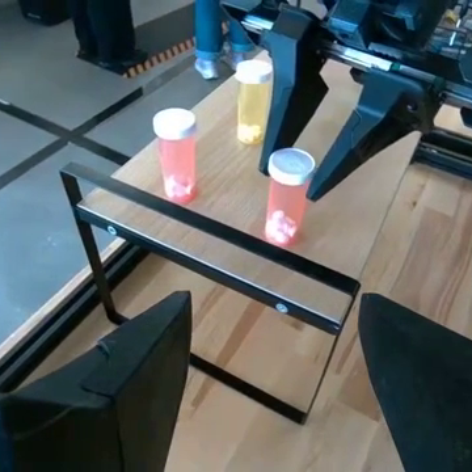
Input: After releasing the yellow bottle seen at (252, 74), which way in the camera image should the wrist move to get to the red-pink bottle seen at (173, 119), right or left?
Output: left
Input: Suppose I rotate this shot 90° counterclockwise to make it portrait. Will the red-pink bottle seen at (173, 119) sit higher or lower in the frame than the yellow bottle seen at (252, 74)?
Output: lower
